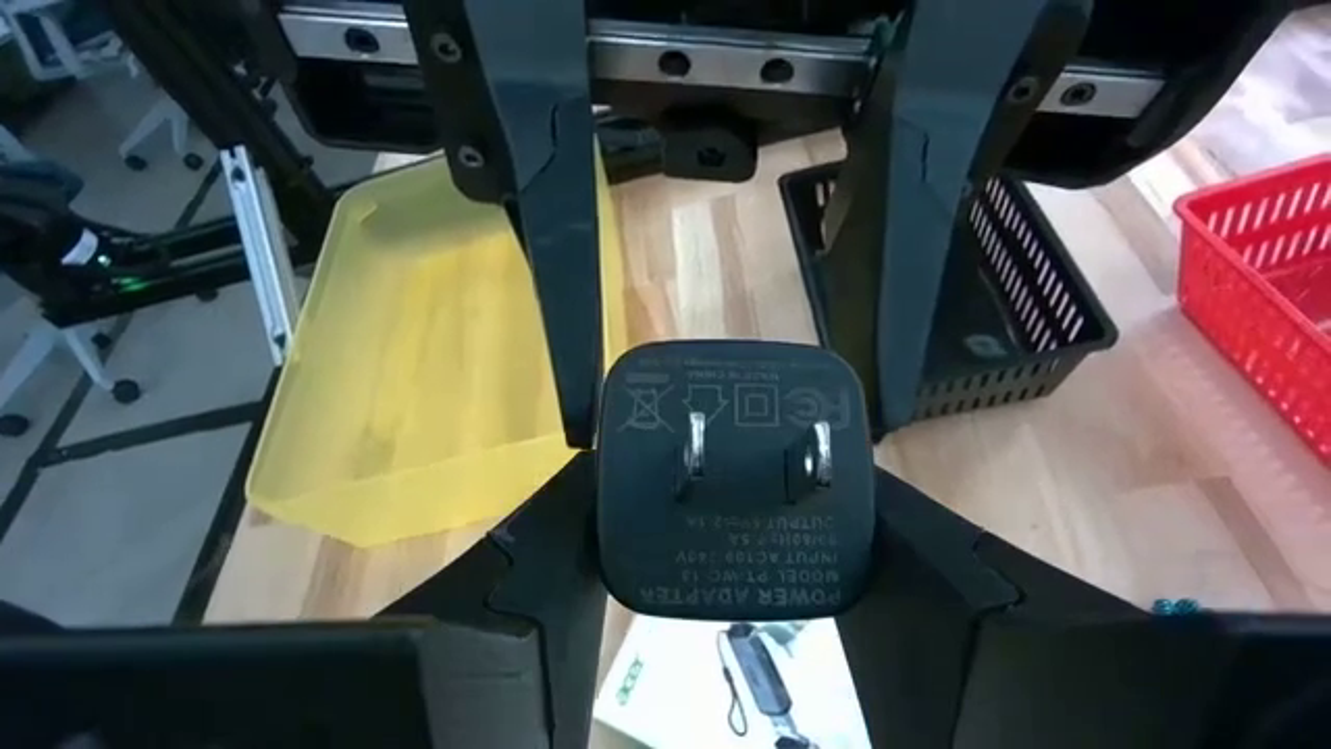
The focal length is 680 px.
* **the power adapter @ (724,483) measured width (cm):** 3.1
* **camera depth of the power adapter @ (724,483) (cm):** 7.5
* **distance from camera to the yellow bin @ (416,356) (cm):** 44.1
